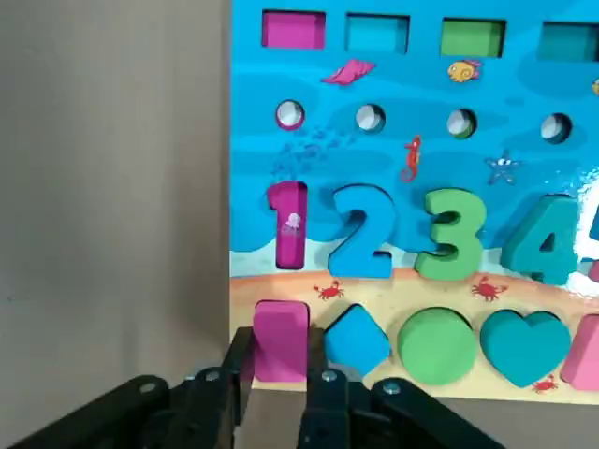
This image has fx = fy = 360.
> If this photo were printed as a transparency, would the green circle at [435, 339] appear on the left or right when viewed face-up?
right
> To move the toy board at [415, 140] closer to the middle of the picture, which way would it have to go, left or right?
left
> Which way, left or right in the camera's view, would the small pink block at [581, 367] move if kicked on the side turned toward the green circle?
right
